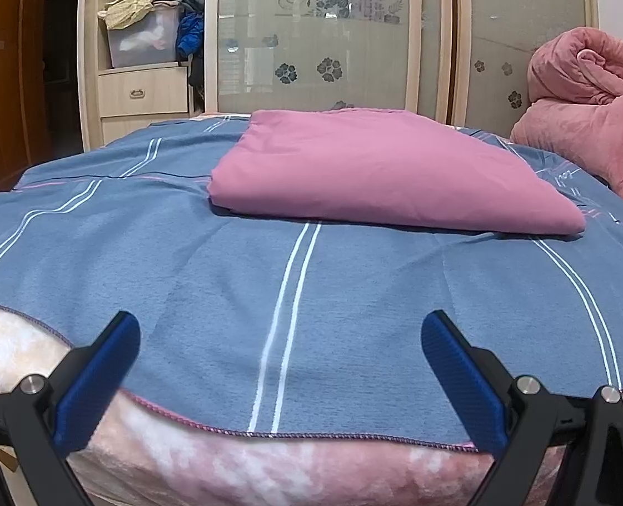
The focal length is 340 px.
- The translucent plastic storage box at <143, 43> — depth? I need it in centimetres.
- 109.6 centimetres.
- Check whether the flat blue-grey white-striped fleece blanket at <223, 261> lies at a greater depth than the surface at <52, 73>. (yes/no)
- No.
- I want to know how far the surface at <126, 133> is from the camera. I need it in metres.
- 1.268 metres.
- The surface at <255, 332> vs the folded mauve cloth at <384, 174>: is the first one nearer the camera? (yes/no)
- Yes.
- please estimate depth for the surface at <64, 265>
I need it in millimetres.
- 242 millimetres.
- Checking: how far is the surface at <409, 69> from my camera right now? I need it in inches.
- 44.8 inches.
